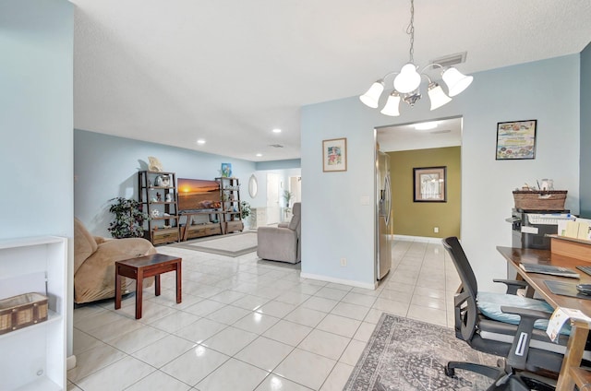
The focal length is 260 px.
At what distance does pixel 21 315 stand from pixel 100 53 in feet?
7.03

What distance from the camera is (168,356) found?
1.92m

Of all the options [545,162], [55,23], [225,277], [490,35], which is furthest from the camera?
[225,277]

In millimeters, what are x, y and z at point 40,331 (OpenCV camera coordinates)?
(-1602, 855, 1602)

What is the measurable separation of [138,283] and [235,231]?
559 cm

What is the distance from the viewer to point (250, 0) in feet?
5.36

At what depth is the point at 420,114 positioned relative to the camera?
2.90 m

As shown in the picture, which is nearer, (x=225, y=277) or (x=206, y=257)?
(x=225, y=277)

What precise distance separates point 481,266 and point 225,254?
4185 mm

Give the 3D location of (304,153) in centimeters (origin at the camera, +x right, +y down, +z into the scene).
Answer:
(13, -61, 368)

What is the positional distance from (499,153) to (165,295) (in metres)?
3.98

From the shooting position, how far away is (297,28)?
1.91 m

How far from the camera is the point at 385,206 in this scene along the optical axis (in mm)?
3637

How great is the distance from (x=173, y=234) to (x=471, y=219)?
20.0 ft

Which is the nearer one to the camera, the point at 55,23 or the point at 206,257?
the point at 55,23

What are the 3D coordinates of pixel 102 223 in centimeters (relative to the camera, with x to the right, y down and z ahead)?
(-403, 59, 534)

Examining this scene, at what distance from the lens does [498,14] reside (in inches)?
69.0

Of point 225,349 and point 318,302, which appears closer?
point 225,349

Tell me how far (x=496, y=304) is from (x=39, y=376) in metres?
2.85

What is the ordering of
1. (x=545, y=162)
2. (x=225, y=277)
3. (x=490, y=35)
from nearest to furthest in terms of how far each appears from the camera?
(x=490, y=35)
(x=545, y=162)
(x=225, y=277)

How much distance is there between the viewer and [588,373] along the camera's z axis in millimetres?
1047

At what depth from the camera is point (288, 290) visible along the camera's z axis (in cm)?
325

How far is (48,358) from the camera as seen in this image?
161 cm
